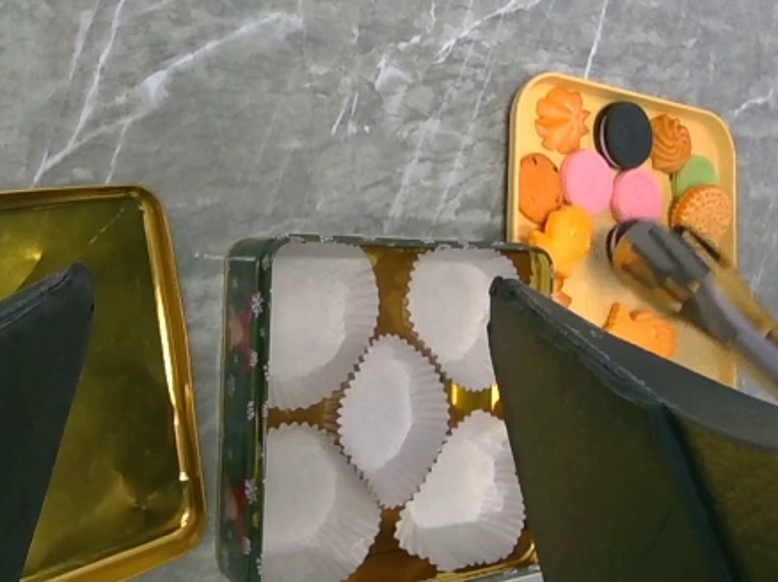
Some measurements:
Operator: If the orange cookie at 540,188 should be pushed away from the paper cup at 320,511, do the fingers go on its right or left side in the camera image?
Robot: left
Operator: Suppose the image were accidentally flipped top-to-bottom. On which side of centre would the black cookie at 624,135 then be, right or left?
Robot: right
Operator: If the orange cookie at 540,188 were knocked straight sideways toward the closer of the photo's left and right edges, which edge would it head for, left or right?
Robot: right
Operator: Counting pixel columns from the left edge, does the black cookie at 624,135 sit in a lower-numbered column than the paper cup?
Robot: no
Operator: Sweeping upward from the bottom border of the picture, would the paper cup be reached before the black cookie at 624,135?
Robot: yes
